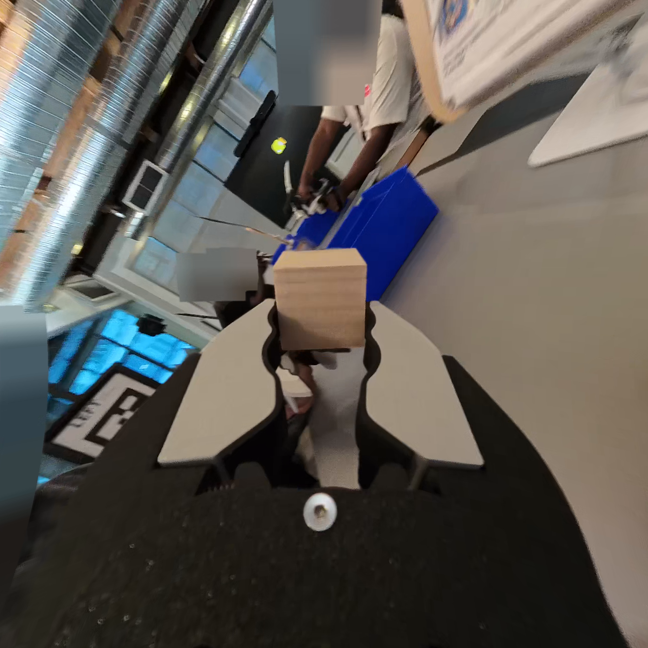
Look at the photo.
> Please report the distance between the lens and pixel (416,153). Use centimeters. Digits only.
84.8
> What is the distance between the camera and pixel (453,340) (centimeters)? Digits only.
30.1
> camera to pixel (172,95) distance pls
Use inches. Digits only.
154.3
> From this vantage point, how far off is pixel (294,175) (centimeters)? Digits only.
374.0
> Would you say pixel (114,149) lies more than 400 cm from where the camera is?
no
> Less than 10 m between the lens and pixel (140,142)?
yes
